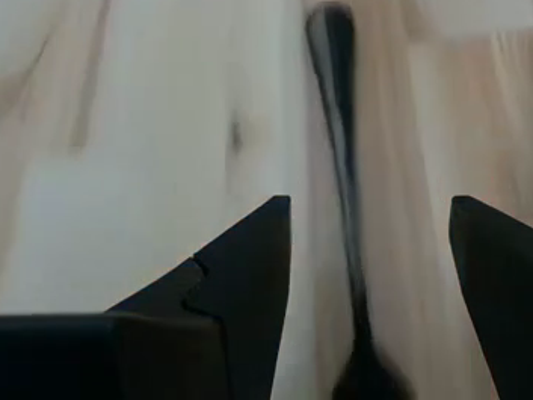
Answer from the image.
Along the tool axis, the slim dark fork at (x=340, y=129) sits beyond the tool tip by 44 millimetres.
